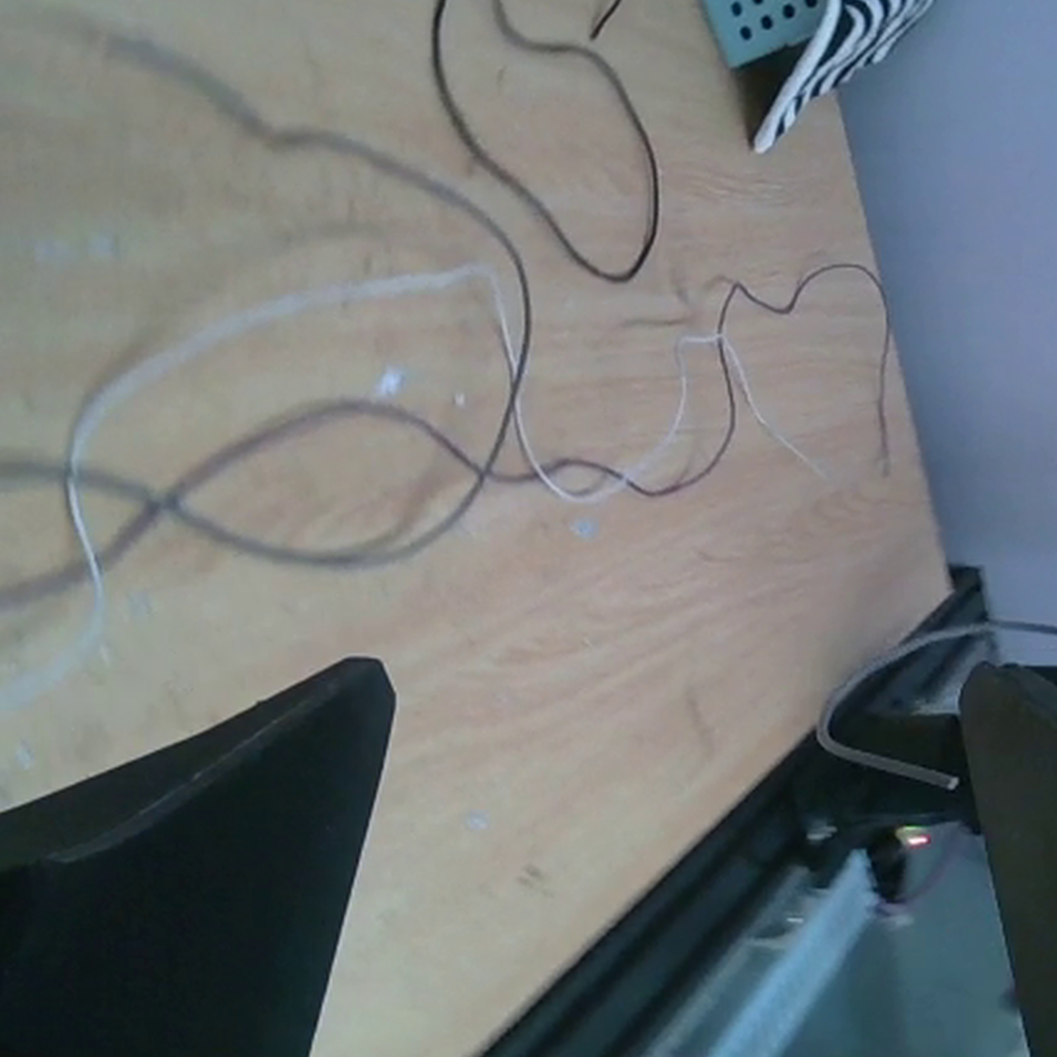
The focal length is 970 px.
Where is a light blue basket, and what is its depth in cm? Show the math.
Position in the image: (758, 16)
Edge pixels: (711, 22), (818, 22)
Size in pixels = 818 - 711 = 107 px
Physical size ≈ 6.7 cm
Distance = focal length * physical size / size in pixels = 970 * 6.7 / 107 = 60.7 cm
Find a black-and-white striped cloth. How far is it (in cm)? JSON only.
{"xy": [870, 16], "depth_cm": 59.2}
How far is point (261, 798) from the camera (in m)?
0.104
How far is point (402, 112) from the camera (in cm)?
38.4
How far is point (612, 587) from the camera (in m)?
0.455
